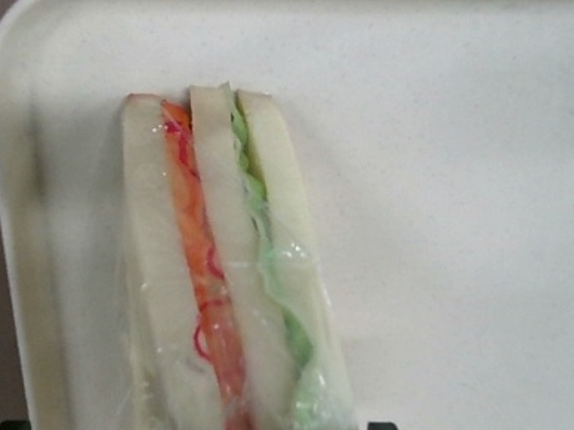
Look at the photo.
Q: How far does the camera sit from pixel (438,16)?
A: around 19.2 cm
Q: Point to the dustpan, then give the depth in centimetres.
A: not visible
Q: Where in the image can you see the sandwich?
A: (230,358)
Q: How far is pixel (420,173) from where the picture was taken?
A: around 20.4 cm
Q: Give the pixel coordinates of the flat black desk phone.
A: can't see any flat black desk phone
